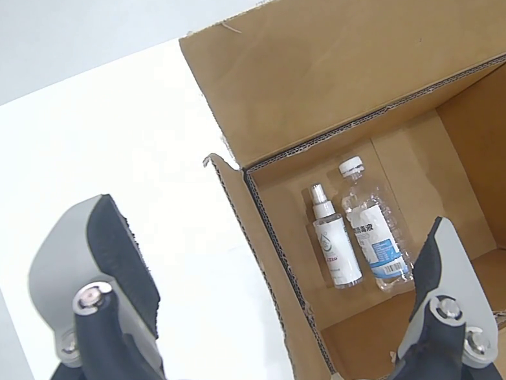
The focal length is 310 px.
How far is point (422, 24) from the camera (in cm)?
23.2
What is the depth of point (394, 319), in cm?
37.2
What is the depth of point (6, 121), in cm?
42.8
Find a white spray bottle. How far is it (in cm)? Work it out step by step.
Pixel: (335, 249)
Endpoints: (315, 184), (350, 285)
Span in the image = sqrt((350 - 315)**2 + (285 - 184)**2) = 107 px
Actual span ~ 13.9 cm
Depth = focal length * actual span / span in the image = 310 * 13.9 / 107 = 40.3 cm
